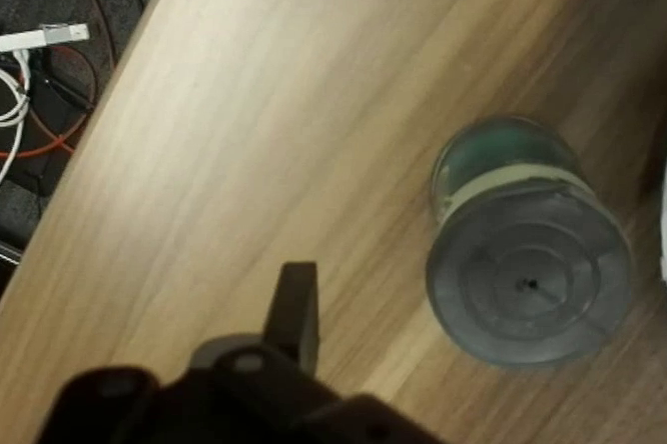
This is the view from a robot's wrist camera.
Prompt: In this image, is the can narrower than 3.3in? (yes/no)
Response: yes

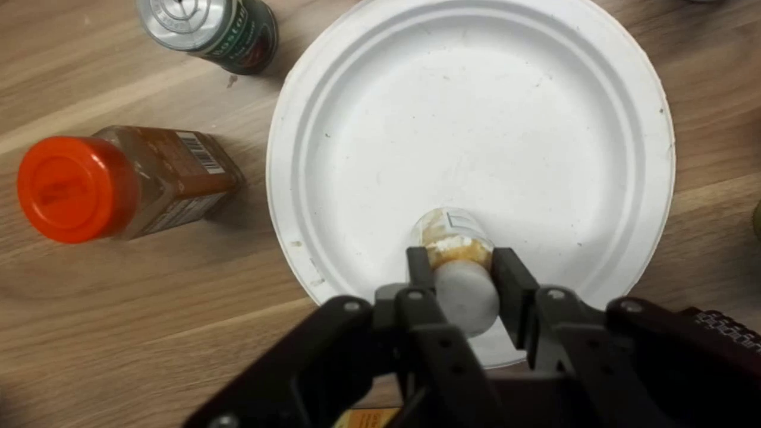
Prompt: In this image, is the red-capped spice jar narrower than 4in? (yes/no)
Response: yes

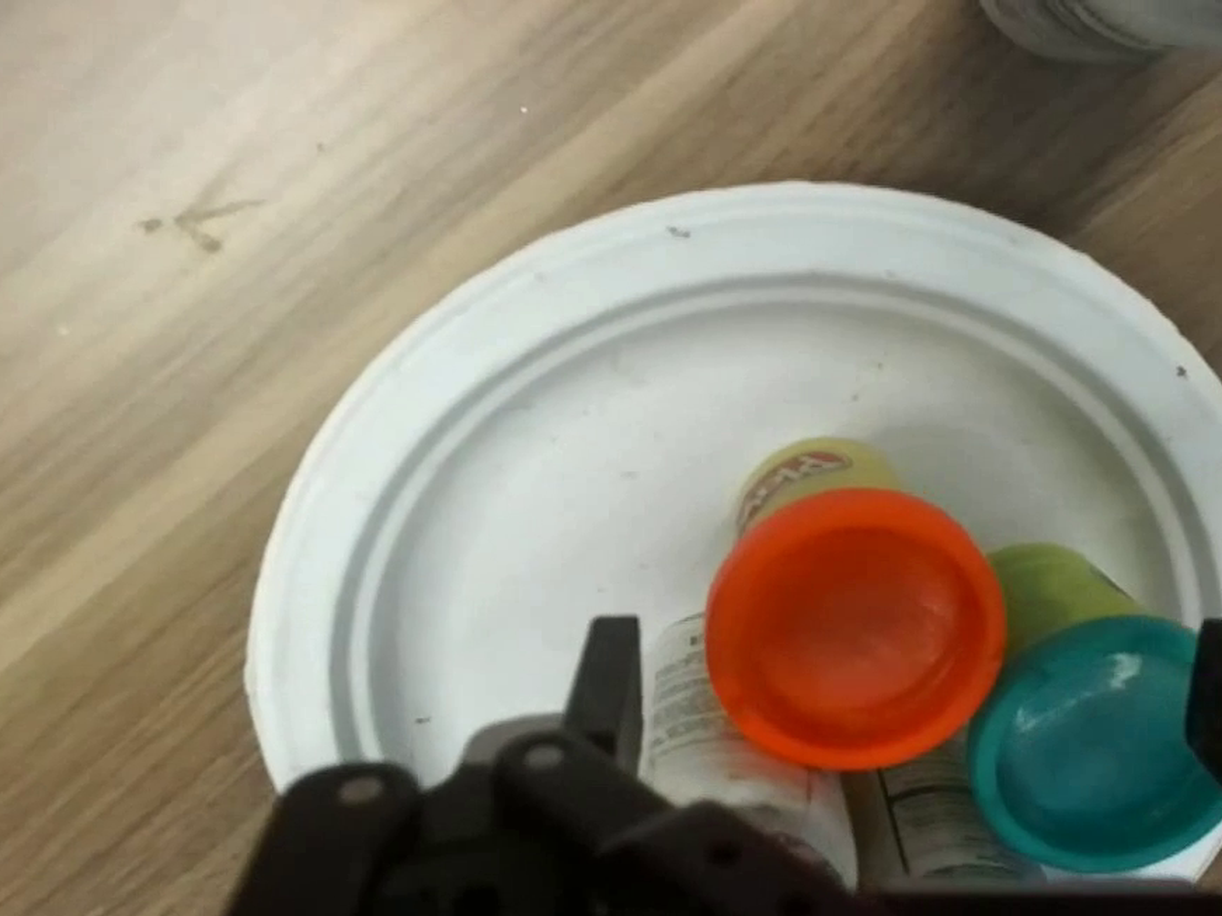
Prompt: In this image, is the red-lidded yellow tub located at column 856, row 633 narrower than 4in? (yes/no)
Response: yes

